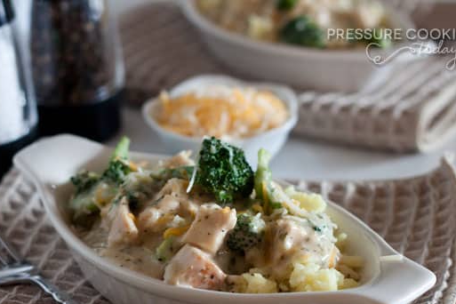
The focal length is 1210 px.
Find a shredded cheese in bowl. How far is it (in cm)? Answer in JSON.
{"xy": [222, 112], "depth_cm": 81.0}
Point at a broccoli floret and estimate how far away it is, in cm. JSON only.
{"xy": [96, 180], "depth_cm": 68.7}
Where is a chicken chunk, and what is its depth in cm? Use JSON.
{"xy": [194, 270], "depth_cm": 59.0}
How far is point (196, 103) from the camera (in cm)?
82.0
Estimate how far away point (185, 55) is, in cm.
97.3
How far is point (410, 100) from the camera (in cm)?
88.1
